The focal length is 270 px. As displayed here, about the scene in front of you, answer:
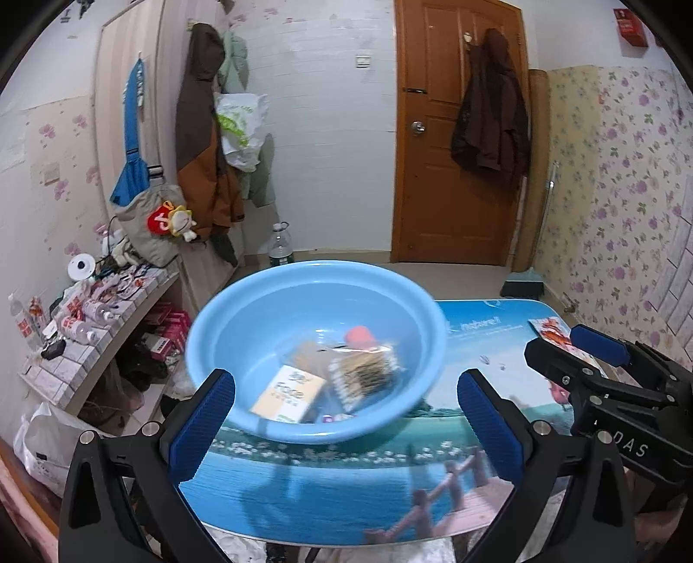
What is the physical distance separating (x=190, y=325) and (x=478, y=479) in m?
1.21

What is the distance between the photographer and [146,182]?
68.3cm

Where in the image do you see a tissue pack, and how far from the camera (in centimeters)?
(288, 392), 22.6 centimeters

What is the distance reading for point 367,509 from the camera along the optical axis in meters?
0.17

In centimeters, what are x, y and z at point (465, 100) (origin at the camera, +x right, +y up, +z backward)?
(66.7, 107.2, -108.5)

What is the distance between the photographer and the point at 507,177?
48.73 inches

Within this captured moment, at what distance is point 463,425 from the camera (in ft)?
0.78

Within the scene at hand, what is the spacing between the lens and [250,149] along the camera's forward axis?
933 millimetres

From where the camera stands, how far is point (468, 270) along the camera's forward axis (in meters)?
1.68

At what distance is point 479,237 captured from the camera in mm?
1634

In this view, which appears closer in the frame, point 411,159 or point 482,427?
point 482,427

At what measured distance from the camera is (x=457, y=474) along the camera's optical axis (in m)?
0.19

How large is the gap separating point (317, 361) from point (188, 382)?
0.90m

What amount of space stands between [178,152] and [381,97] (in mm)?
1097

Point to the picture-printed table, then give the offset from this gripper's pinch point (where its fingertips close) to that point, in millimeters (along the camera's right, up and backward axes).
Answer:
[347,490], offset (1, -139, -58)

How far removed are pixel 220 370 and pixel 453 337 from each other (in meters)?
0.34

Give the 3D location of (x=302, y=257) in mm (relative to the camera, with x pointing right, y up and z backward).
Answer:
(-283, 235, -1726)

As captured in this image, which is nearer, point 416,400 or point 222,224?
point 416,400

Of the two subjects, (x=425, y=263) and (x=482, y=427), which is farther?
(x=425, y=263)
